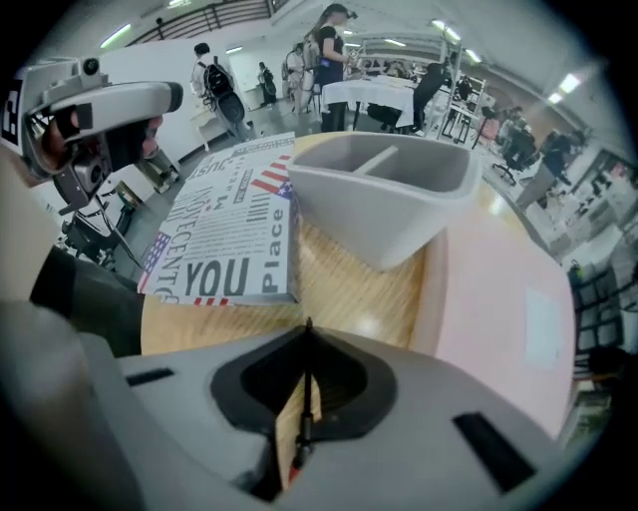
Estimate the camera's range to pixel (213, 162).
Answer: 0.191 m
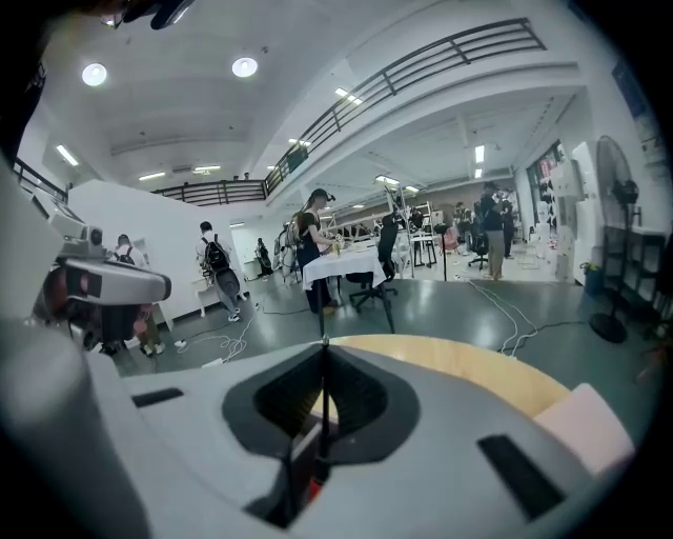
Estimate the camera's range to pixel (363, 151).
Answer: 2.383 m
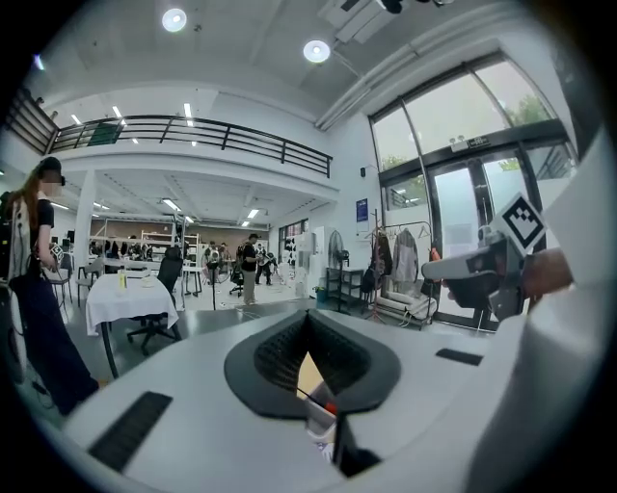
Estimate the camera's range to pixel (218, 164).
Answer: 2.133 m
